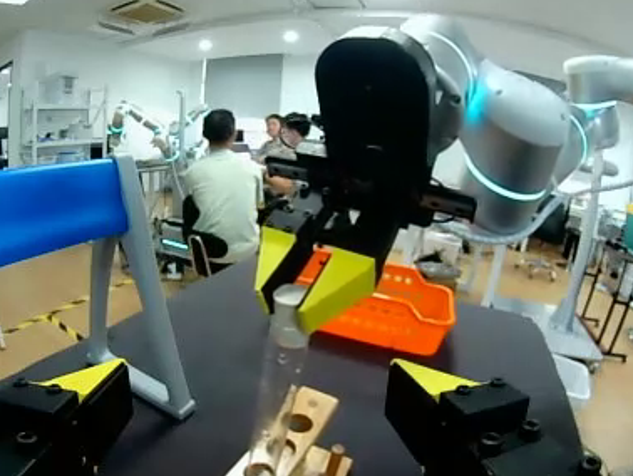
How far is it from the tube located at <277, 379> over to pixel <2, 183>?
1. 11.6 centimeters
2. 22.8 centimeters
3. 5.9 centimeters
2. 22.8 centimeters
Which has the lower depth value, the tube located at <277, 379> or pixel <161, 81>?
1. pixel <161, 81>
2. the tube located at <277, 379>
2. the tube located at <277, 379>
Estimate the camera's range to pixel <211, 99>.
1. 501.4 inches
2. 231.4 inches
2. 231.4 inches
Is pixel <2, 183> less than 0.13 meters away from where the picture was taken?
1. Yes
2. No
2. No
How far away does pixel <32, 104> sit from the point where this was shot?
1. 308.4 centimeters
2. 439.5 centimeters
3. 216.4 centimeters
1. 308.4 centimeters
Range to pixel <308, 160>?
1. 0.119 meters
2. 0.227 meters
2. 0.227 meters
